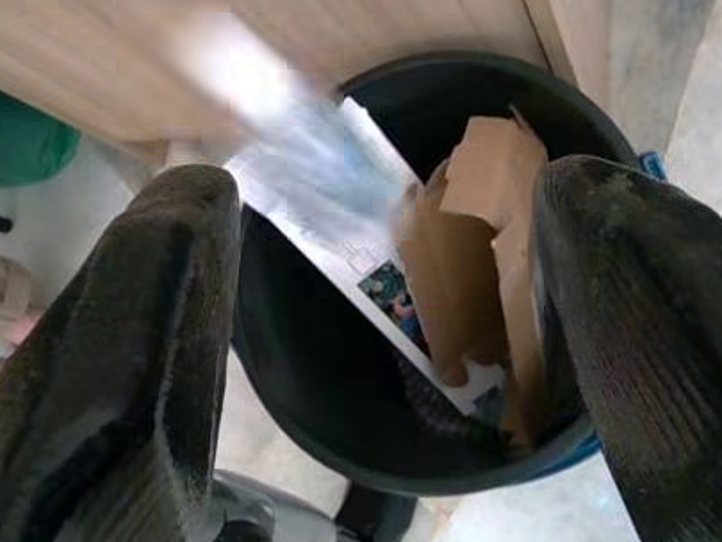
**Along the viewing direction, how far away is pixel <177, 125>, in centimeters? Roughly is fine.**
The camera is 79 cm from pixel <177, 125>.

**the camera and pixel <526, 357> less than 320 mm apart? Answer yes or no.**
no

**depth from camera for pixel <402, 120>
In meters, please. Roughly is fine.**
Depth: 0.55 m.

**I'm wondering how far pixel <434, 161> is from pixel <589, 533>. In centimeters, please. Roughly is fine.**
Best guess: 37 cm.

